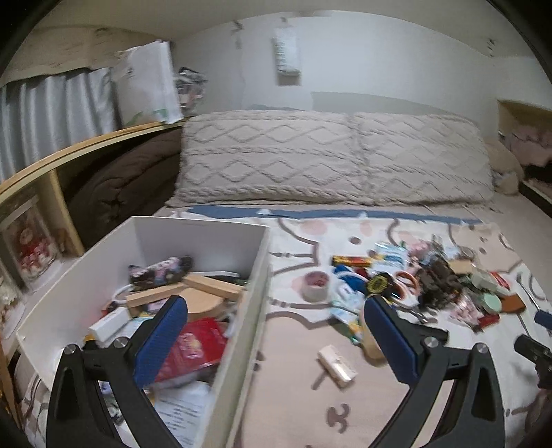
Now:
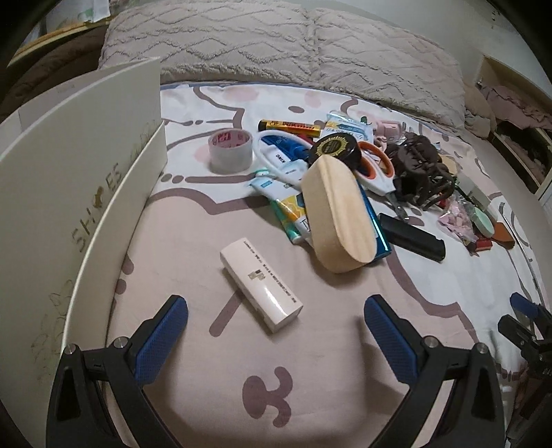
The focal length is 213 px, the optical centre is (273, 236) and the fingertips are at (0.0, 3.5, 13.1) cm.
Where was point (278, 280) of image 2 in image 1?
[347, 364]
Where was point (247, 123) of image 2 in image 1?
[322, 257]
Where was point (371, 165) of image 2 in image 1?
[403, 289]
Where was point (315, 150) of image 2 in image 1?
[368, 287]
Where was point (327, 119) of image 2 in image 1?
[376, 250]
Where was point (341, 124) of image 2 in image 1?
[385, 255]
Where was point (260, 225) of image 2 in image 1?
[336, 335]
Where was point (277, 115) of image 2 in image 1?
[343, 250]
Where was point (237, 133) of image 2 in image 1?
[319, 274]
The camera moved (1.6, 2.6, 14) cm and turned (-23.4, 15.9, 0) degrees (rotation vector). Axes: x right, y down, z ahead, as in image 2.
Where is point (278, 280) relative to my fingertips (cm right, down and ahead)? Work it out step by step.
Same point in image 1: (347, 364)
Lens distortion: too large to triangulate
Depth: about 11.2 cm
Right of the camera = (x - centre x) * depth / focal length = (278 - 273) * 11.2 / 213 = 0.3 cm
Down from the camera = (y - centre y) * depth / focal length = (280 - 236) * 11.2 / 213 = 2.3 cm
Offset = (right, down, depth) - fingertips = (0.3, 2.3, 11.2) - (0.0, 3.5, 13.1) = (0.3, -1.2, -1.9) cm
Between the fingers? maybe
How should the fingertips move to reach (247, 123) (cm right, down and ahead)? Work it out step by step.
Same point in image 1: (322, 257)
Lens distortion: too large to triangulate
Depth: about 25.3 cm
Right of the camera: about -3.5 cm
Down from the camera: about -15.1 cm
Offset = (right, down, depth) - fingertips = (-3.5, -15.1, 25.3) - (0.0, 3.5, 13.1) = (-3.5, -18.6, 12.2) cm
Between the fingers? no
